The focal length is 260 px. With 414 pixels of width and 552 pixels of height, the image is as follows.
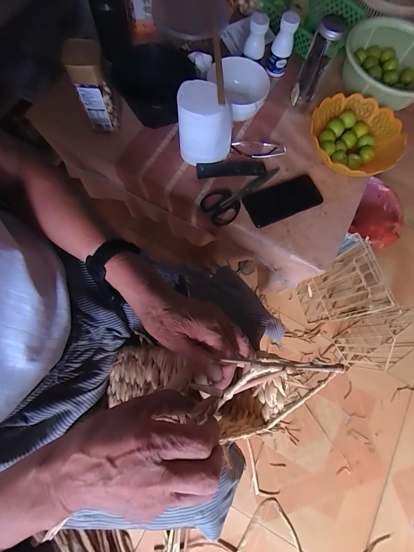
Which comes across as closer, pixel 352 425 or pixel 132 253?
pixel 132 253

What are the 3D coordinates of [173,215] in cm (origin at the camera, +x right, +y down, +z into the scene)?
(-8.1, -14.7, 62.2)

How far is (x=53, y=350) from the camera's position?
1.039 feet

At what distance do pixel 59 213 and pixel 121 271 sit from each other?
0.389 ft

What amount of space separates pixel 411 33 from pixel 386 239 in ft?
1.64

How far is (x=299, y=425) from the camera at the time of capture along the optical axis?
0.83 m

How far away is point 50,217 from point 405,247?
1221mm

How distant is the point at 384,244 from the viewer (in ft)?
2.51

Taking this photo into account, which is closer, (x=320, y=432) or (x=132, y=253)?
(x=132, y=253)

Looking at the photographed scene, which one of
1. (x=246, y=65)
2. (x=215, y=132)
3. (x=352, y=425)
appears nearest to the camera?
(x=215, y=132)

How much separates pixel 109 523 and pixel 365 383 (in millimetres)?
852

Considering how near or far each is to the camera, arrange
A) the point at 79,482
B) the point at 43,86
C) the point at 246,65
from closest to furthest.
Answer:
the point at 79,482 → the point at 246,65 → the point at 43,86

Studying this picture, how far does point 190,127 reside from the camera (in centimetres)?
47.0

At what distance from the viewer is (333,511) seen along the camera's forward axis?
2.545ft

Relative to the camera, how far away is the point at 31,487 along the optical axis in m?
0.22

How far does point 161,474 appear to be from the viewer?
0.20m

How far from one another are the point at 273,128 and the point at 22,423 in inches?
27.98

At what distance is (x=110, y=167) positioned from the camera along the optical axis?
57.0 cm

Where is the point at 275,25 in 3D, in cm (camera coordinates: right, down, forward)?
(17.1, -62.7, 64.2)

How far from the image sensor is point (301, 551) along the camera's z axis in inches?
29.13

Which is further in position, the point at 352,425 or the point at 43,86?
the point at 352,425

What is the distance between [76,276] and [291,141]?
1.745 feet

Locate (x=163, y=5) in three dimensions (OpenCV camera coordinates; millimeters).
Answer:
(-102, -628, 597)
